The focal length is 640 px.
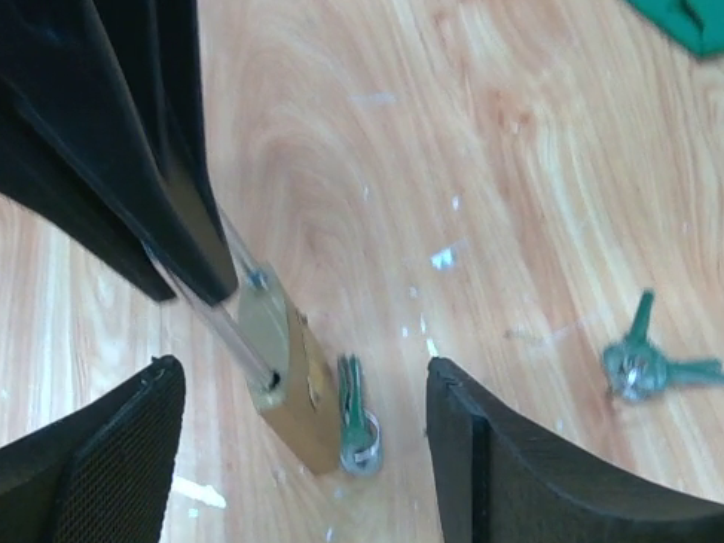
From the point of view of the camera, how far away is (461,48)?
328 mm

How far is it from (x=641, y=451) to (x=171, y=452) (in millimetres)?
174

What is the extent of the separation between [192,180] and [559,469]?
0.09 metres

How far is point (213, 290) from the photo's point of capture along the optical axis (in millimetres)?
138

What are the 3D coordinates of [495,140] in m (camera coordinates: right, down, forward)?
(0.061, -0.060, 0.300)

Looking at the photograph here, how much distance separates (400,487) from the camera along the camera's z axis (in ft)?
0.75

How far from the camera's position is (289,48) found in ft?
1.09

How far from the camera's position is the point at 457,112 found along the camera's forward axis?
12.16 inches

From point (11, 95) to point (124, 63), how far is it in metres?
0.02

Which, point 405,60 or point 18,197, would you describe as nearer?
point 18,197

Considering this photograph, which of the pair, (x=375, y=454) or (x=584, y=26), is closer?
(x=375, y=454)

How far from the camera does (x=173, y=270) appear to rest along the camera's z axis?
5.15 inches

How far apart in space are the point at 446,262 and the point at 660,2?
0.600 ft

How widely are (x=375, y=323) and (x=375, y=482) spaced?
0.06 meters

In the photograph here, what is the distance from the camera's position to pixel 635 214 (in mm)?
280

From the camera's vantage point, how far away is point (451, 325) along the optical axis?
258 mm

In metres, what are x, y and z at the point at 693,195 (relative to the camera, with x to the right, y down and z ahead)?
(0.143, -0.033, 0.283)

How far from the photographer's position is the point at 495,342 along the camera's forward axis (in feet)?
0.83

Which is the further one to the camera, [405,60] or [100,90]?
[405,60]

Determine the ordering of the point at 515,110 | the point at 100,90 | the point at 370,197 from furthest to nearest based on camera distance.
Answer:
the point at 515,110, the point at 370,197, the point at 100,90

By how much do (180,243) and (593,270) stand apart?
19.4cm

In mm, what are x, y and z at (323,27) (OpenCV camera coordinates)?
(-21, -128, 339)

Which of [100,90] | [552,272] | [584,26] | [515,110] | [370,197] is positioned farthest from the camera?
[584,26]
